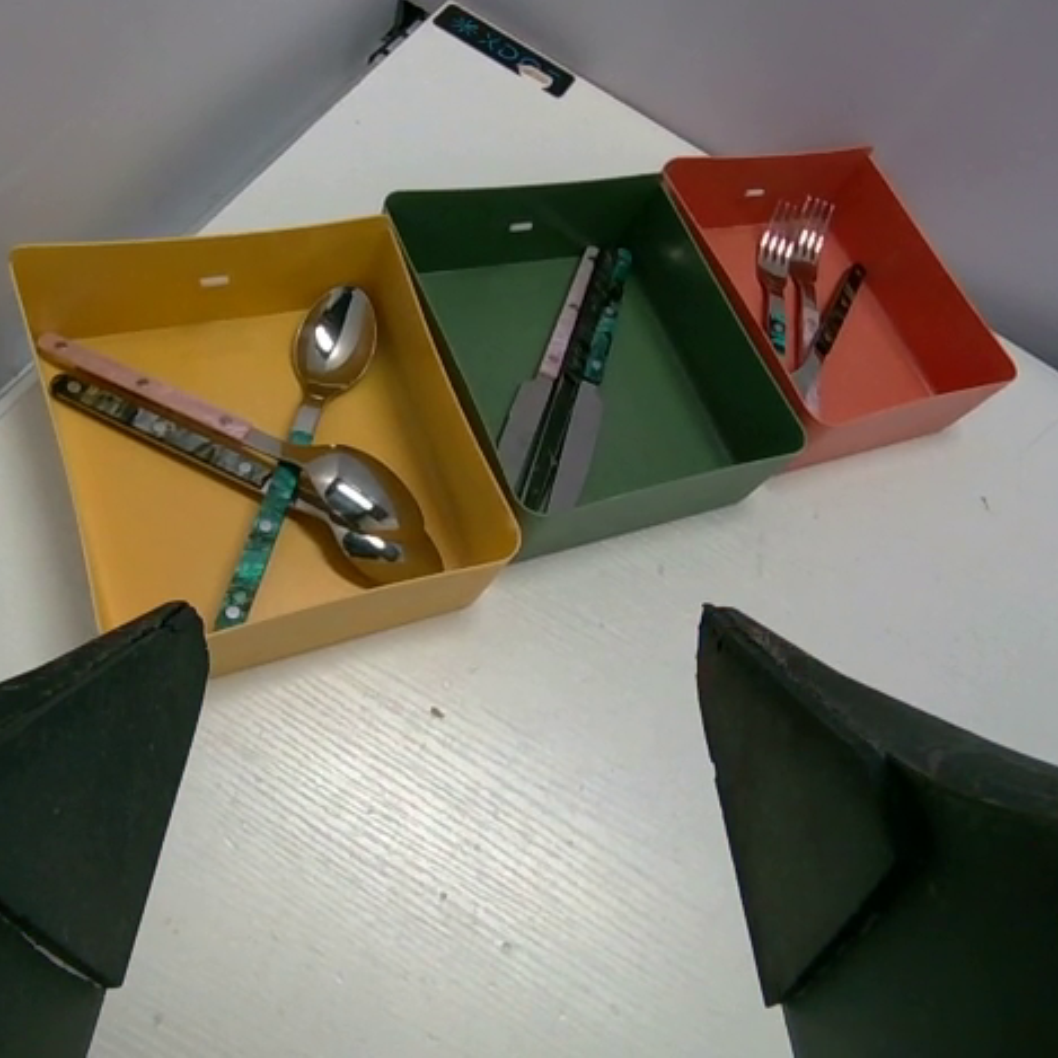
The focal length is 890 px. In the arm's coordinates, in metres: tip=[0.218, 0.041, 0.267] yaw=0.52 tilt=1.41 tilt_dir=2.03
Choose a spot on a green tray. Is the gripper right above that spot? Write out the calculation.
Green tray: at (700, 425)
Going straight down, the gripper lands at: (273, 859)
Error right in the image ~ 0.224 m
Error up in the image ~ 0.259 m
Image right, in the arm's axes = (cos(yaw), sin(yaw)) = (cos(0.52), sin(0.52)) = (0.868, 0.497)
Image up, in the arm's axes = (-sin(yaw), cos(yaw)) = (-0.497, 0.868)
Move = error right * image right + error up * image up = 0.224 * (0.868, 0.497) + 0.259 * (-0.497, 0.868) = (0.066, 0.336) m
New position = tip + move = (0.218, 0.041) + (0.066, 0.336) = (0.284, 0.377) m
Length of the move = sqrt(0.066**2 + 0.336**2) = 0.342 m
Lined up (within 0.02 m)? 0.342 >= 0.02, so no
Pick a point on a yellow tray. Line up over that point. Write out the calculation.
Yellow tray: at (204, 314)
Going straight down, the gripper lands at: (273, 859)
Error right in the image ~ -0.069 m
Error up in the image ~ 0.266 m
Image right, in the arm's axes = (cos(yaw), sin(yaw)) = (cos(0.52), sin(0.52)) = (0.868, 0.497)
Image up, in the arm's axes = (-sin(yaw), cos(yaw)) = (-0.497, 0.868)
Move = error right * image right + error up * image up = -0.069 * (0.868, 0.497) + 0.266 * (-0.497, 0.868) = (-0.192, 0.197) m
New position = tip + move = (0.218, 0.041) + (-0.192, 0.197) = (0.026, 0.238) m
Length of the move = sqrt((-0.192)**2 + 0.197**2) = 0.275 m
Already lined up (within 0.02 m)? 0.275 >= 0.02, so no
